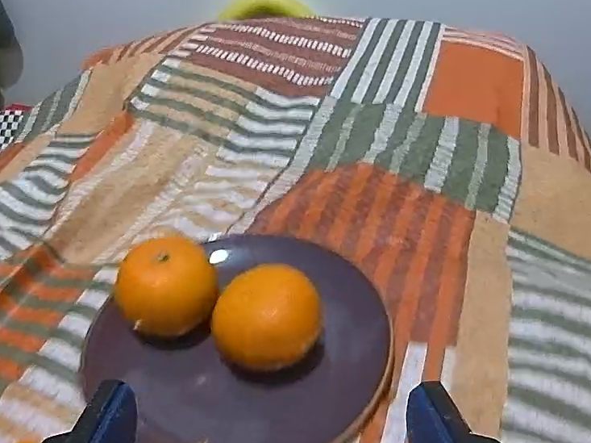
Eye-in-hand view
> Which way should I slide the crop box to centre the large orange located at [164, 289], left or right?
Left
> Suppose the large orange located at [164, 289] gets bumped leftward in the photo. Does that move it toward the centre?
No
